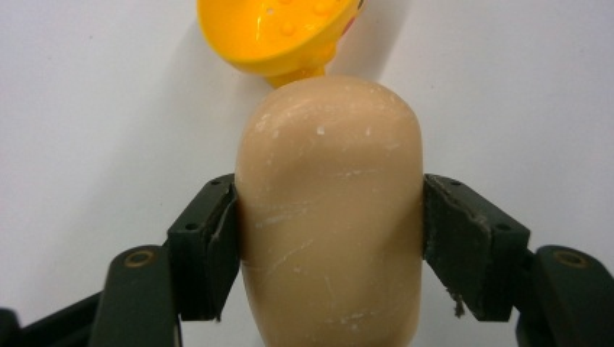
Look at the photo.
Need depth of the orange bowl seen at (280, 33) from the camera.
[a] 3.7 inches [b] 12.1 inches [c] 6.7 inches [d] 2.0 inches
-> c
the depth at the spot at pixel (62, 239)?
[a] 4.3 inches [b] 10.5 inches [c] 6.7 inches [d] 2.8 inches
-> c
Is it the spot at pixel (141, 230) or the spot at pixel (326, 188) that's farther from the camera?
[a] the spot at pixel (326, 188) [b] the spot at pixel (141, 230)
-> b
